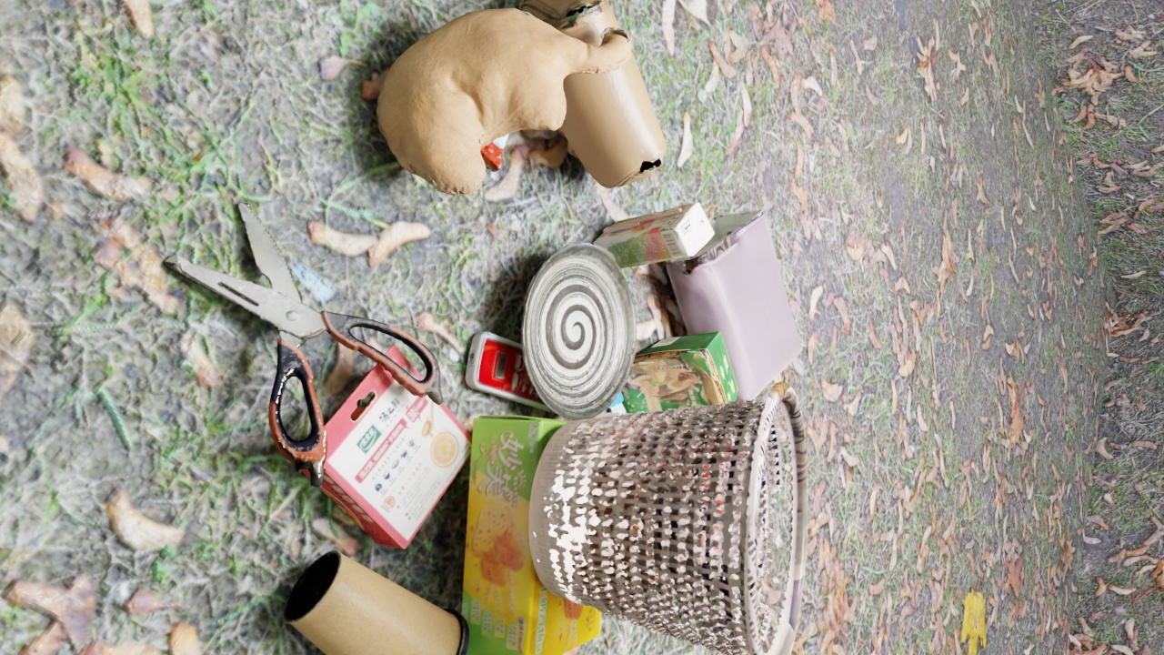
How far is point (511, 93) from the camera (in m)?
0.67
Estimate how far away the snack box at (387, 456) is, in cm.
68.6
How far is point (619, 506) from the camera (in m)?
0.88
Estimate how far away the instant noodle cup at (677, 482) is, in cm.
83.9
